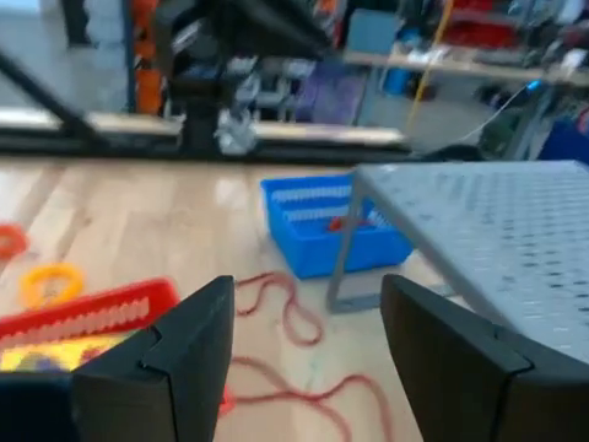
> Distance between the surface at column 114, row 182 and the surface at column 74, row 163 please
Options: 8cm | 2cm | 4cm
8cm
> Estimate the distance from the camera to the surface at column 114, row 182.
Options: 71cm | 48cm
48cm
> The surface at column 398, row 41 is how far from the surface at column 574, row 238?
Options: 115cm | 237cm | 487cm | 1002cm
237cm
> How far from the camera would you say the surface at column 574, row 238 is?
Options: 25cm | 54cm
25cm
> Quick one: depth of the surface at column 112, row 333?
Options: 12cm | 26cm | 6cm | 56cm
26cm
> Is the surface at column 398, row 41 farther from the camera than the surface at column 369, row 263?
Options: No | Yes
Yes
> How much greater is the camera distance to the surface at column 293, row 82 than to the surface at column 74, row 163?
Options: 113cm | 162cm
162cm
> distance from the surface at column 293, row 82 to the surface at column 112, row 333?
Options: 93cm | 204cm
204cm
